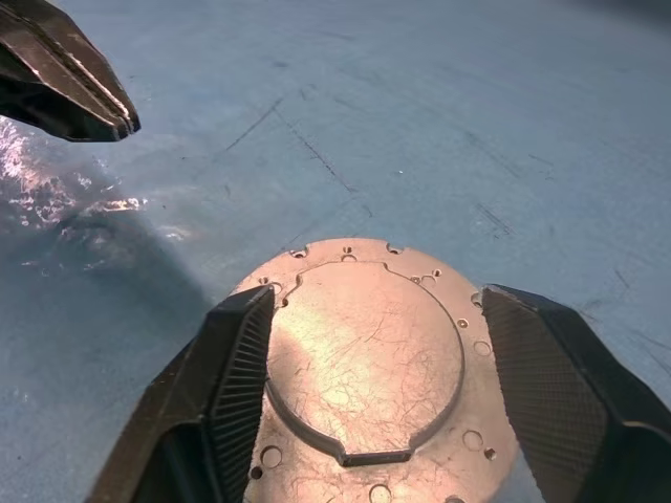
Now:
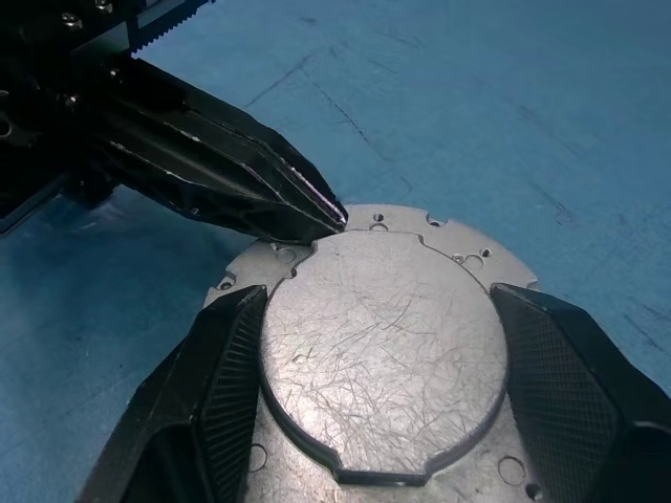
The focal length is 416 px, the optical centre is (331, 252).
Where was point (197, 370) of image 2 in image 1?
on the gripper
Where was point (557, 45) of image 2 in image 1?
[501, 74]
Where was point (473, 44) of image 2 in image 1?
[427, 78]
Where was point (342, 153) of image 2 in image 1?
[311, 186]
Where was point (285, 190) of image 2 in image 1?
moved
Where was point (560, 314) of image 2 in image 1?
on the gripper
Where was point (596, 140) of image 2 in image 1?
[532, 161]
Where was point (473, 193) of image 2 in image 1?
[424, 215]
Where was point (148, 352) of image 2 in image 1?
hidden
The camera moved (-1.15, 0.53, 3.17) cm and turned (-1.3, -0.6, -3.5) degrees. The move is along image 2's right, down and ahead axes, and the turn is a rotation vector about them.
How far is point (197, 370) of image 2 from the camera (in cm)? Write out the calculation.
Same point in image 1: it moves with the camera, so can't triangulate
Depth by eye ≈ 6.8 cm
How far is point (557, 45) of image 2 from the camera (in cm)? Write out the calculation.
Same point in image 1: (501, 74)
Lens distortion: small
With the camera's turn undone = (501, 74) rotated by (1.3, 0.6, 3.5) degrees = (519, 73)
Disparity in x = 519 − 557 = -38 px
Pixels from centre = 519 − 331 = 188 px
Depth = (focal length × move right − pixels from centre × move ahead) / disparity = (416 × (-1.15) − 188 × 3.17) / (-38) = (-478.4 − 595.96) / (-38) = -1074.36 / (-38) = 28.3 cm
